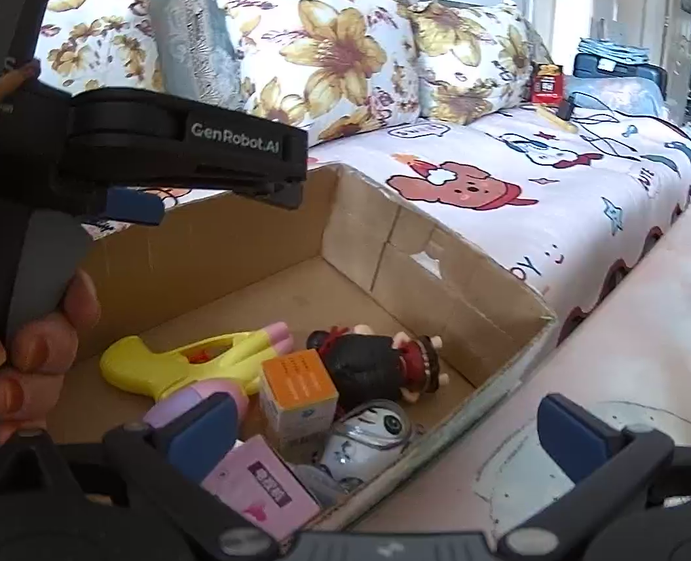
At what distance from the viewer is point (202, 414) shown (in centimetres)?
10.8

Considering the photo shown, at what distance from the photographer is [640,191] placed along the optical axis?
37.07 inches

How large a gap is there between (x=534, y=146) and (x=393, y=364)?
1085 millimetres

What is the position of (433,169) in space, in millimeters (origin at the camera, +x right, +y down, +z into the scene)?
(176, -226, 966)

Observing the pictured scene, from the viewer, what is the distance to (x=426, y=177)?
92.8 cm

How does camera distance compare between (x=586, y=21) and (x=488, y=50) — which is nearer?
(x=488, y=50)

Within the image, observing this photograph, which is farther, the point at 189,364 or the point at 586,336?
the point at 586,336

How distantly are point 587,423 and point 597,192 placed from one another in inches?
35.44

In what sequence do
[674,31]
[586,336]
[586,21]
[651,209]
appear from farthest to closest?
[674,31]
[586,21]
[651,209]
[586,336]

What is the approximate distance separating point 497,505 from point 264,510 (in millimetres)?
118

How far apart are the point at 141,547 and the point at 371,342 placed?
0.858 ft

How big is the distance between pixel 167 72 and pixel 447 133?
26.89 inches

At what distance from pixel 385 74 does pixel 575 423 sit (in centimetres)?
106.4

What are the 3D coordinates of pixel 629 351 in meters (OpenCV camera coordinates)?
(0.210, 0.054, 0.319)

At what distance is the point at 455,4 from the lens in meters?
1.26

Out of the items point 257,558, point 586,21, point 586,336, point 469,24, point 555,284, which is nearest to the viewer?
point 257,558

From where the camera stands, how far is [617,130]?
4.555 ft

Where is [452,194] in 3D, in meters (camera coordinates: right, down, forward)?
(0.194, -0.157, 0.872)

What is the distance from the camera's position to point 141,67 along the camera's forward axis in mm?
727

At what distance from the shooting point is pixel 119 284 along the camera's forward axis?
295 millimetres

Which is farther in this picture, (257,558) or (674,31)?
(674,31)

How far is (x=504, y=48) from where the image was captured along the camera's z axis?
1.29 m

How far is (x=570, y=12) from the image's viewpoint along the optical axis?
241.9 centimetres
